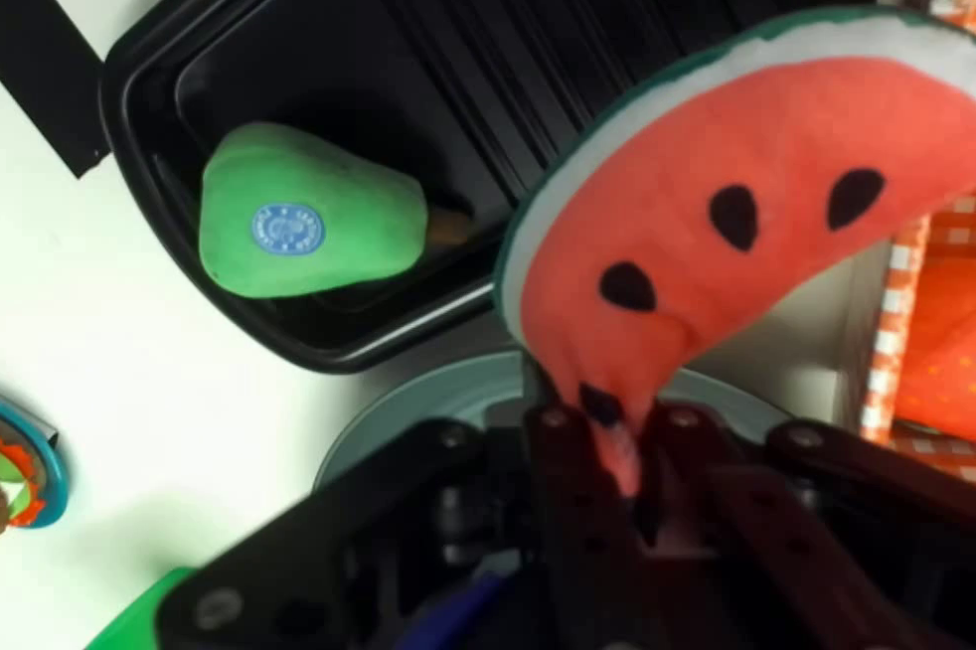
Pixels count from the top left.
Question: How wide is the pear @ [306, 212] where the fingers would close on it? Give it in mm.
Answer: Approximately 48 mm.

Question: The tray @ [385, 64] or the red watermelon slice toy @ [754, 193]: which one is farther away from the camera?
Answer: The tray, it's more distant.

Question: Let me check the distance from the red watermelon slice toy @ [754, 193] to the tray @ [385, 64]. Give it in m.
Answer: Roughly 0.181 m in a straight line.

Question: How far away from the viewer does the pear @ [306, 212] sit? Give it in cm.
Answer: Maybe 23.1 cm.

